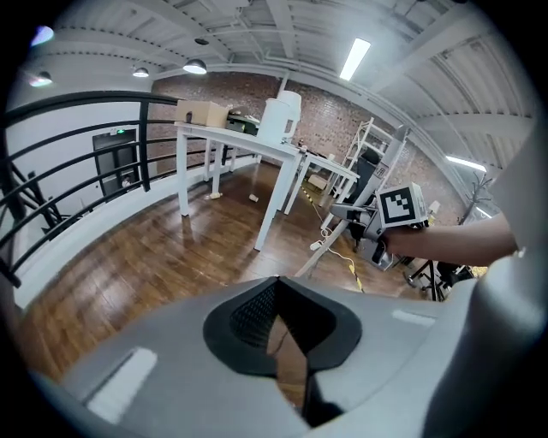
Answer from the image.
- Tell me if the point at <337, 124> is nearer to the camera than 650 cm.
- yep
